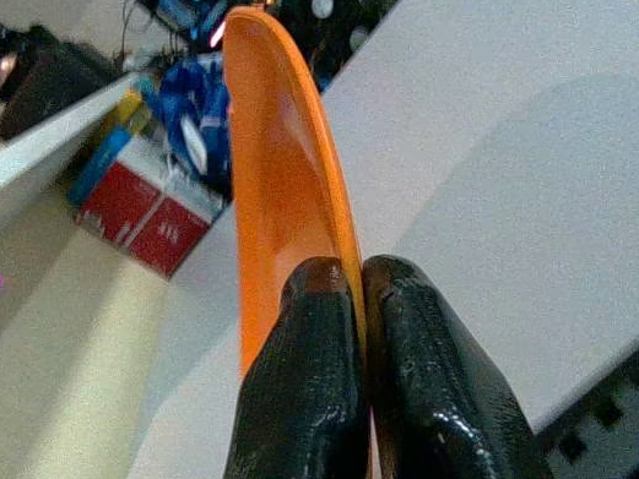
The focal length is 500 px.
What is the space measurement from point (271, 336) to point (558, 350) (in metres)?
0.168

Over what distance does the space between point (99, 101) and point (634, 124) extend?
0.927 meters

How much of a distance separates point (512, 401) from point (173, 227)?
938 mm

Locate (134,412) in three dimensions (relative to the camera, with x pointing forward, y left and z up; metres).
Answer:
(0.698, 0.261, -0.244)

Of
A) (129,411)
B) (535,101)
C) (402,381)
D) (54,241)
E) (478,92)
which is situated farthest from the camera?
(54,241)

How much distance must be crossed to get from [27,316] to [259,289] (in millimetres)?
607

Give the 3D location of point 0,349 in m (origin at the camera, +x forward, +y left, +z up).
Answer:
(0.634, 0.411, -0.142)

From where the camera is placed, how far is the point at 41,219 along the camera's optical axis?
0.872 metres

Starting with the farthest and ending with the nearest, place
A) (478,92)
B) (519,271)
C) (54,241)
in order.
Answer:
(54,241), (478,92), (519,271)

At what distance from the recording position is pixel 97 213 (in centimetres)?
92.6

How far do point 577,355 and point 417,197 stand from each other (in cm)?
19.6

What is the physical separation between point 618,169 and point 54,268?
0.823 m

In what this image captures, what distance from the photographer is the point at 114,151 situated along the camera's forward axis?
92.3cm

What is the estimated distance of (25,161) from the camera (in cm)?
62.9

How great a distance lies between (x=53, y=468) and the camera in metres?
0.561

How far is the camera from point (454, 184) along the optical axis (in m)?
0.342

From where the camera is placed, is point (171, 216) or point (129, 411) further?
point (171, 216)

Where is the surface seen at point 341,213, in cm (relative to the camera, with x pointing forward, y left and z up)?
(9.5, -0.4, 0.5)

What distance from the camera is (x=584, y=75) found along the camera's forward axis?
0.289 metres

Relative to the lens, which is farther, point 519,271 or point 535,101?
point 535,101

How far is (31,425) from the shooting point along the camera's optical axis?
58.4cm

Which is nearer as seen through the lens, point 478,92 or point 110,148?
point 478,92

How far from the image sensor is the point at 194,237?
37.84 inches
